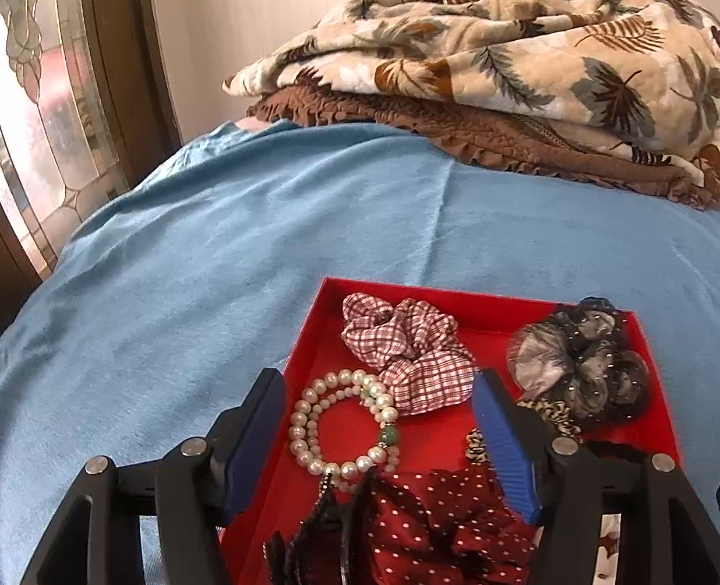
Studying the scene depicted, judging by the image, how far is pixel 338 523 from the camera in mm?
126

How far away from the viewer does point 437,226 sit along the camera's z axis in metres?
0.357

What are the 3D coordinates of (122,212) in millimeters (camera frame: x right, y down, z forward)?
(-347, -111, 427)

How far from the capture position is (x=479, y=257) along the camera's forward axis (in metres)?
0.318

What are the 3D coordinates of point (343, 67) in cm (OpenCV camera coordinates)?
(-3.0, -35.0, 48.1)

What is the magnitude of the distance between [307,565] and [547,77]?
538 millimetres

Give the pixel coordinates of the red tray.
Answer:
[652, 358]

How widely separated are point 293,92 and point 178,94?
1.772 ft

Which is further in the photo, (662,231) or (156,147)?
(156,147)

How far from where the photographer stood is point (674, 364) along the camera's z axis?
0.204 meters

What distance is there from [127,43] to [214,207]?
0.730 meters

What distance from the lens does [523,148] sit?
1.481 feet

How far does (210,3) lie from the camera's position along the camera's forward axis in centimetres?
68.5

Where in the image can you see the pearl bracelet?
(346, 430)

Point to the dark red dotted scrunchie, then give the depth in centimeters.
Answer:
(442, 550), 11.7 centimeters

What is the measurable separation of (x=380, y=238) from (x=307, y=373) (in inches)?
6.76

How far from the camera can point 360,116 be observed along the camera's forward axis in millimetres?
536

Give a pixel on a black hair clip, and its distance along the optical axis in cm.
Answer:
(320, 544), 11.9 cm

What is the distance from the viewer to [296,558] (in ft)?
0.370

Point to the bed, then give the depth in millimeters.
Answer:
(209, 253), 344 millimeters

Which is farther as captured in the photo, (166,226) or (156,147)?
(156,147)

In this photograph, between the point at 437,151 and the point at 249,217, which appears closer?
the point at 249,217
